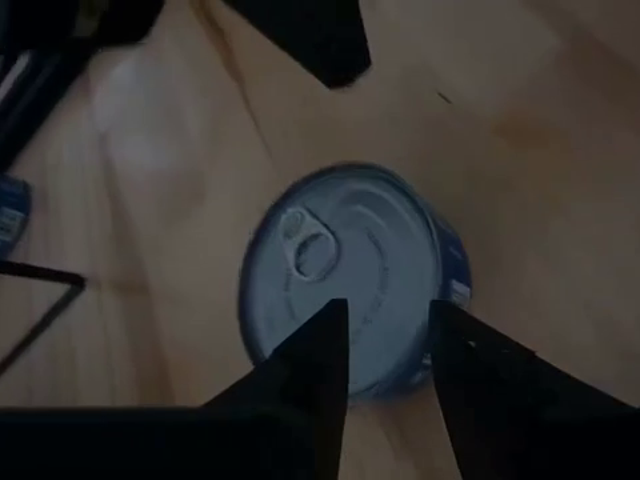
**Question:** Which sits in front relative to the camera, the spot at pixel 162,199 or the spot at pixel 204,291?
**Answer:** Going with the spot at pixel 204,291.

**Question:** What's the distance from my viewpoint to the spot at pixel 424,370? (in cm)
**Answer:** It's 13.1 centimeters away.

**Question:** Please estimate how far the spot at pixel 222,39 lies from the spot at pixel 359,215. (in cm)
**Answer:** ~20.9 centimeters

